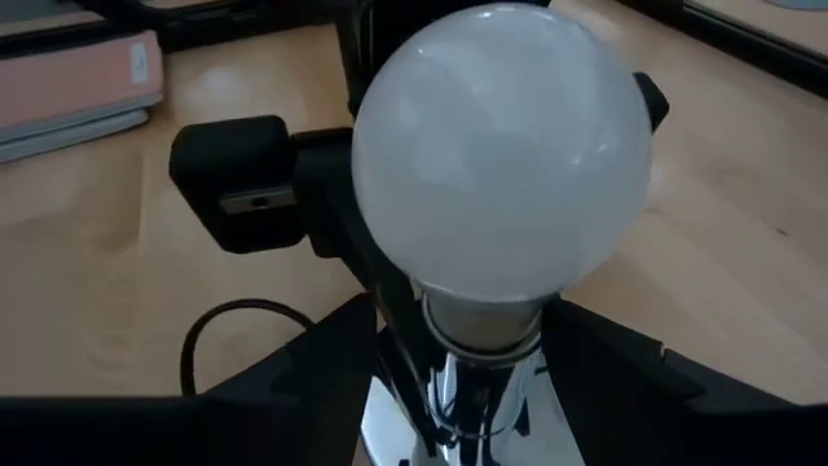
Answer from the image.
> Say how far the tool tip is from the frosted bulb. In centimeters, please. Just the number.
5.3
